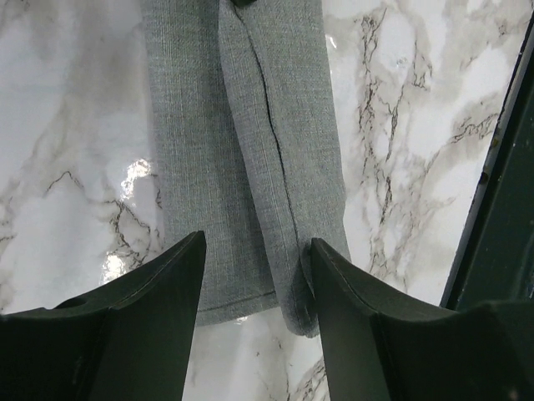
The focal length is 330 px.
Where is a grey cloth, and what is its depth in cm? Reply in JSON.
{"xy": [249, 160], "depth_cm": 14.8}
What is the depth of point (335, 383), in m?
0.092
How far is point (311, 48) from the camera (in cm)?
16.2
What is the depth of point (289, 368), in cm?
21.0
